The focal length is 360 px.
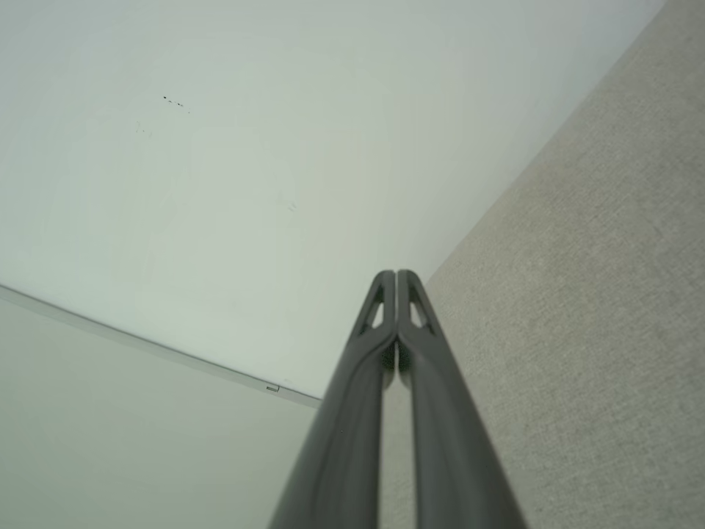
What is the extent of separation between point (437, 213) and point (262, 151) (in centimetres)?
34.1

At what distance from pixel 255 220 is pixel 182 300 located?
0.361 meters

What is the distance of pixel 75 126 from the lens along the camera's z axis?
0.716m

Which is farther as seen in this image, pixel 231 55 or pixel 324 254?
pixel 324 254

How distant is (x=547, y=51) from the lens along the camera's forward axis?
1.576 feet

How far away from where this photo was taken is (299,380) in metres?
1.124

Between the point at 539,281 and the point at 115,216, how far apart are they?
0.879 m

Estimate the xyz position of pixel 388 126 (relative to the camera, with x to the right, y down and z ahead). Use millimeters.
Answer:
(61, -230, 595)

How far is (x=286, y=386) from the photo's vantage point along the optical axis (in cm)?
115.3

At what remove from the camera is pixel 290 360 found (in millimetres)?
1058

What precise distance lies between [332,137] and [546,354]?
512mm

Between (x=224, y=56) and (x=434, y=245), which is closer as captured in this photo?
(x=224, y=56)

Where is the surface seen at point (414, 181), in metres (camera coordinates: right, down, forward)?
(0.113, -0.151, 0.642)

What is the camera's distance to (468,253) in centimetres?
42.9

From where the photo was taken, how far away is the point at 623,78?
29.3 cm

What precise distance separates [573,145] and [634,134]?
77mm

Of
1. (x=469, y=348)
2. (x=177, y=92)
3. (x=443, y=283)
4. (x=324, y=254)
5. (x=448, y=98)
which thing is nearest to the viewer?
(x=469, y=348)

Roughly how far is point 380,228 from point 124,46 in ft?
1.711

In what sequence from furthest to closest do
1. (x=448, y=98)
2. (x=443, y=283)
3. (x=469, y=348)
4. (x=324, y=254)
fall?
(x=324, y=254) > (x=448, y=98) > (x=443, y=283) > (x=469, y=348)

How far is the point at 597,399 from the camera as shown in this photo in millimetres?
186

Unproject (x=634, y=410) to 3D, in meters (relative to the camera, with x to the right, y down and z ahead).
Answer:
(0.142, 0.074, 0.165)

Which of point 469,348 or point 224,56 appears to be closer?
point 469,348

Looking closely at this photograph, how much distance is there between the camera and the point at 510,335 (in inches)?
10.92
